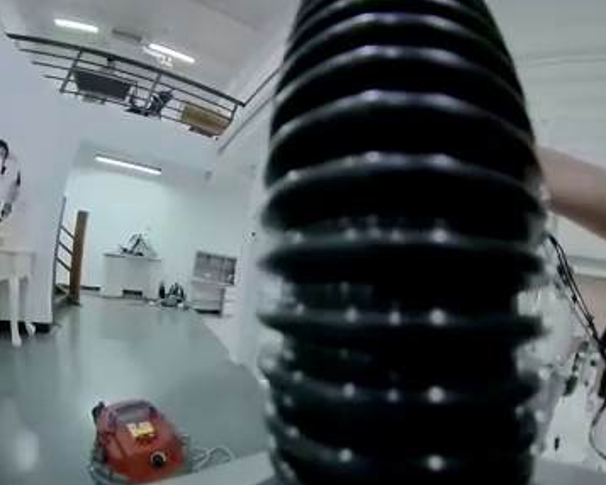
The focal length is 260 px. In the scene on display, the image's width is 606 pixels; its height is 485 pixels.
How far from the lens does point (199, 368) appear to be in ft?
6.755

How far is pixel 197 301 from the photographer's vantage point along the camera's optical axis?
558.0cm

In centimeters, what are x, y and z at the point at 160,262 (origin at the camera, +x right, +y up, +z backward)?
(-287.4, -27.8, -524.8)

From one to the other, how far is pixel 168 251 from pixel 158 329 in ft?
8.691

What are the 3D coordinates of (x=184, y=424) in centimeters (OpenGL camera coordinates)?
(-74.2, -95.3, -123.5)

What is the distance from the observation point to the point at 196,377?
1881mm

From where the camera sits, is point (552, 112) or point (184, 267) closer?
point (552, 112)

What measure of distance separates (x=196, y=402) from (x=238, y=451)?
1.898 feet

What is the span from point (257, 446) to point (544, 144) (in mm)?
3465

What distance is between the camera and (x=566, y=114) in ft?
4.674

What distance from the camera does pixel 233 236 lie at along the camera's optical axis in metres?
6.108

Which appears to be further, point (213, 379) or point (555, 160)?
point (213, 379)

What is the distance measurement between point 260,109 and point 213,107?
8.025 feet

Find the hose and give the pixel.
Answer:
(396, 219)

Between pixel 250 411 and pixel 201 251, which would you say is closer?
pixel 250 411

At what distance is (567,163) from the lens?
0.164 m

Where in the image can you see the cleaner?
(138, 443)

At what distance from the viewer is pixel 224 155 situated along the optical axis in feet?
14.205

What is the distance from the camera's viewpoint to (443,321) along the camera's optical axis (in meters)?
0.061
